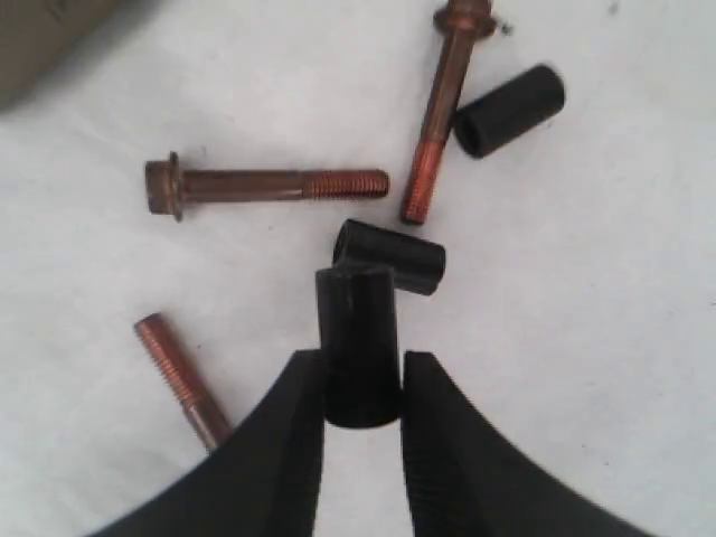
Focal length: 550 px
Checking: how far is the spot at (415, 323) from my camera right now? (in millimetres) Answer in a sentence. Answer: The spot at (415, 323) sits 220 millimetres from the camera.
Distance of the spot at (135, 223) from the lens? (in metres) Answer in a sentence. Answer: Seen from the camera, the spot at (135, 223) lies at a depth of 0.171 metres.
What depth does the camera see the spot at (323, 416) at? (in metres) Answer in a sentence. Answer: The distance between the lens and the spot at (323, 416) is 0.110 metres.
